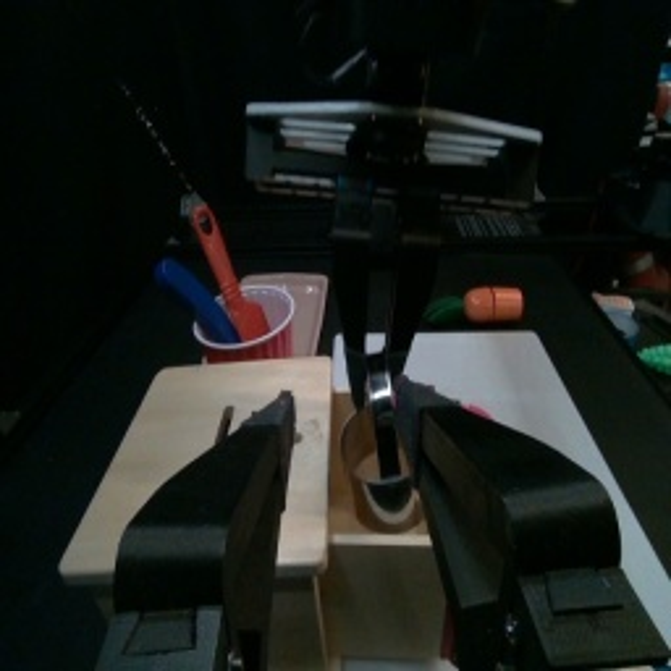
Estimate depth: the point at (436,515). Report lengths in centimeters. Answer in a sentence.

The point at (436,515) sits 11.5 centimeters from the camera.

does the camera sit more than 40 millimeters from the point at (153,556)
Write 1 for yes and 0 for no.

1

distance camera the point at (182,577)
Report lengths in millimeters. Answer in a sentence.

The camera is separated from the point at (182,577) by 69 millimeters.

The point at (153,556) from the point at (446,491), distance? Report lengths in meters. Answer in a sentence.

The distance from the point at (153,556) to the point at (446,491) is 0.079 meters.

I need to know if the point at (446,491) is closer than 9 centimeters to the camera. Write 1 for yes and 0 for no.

0

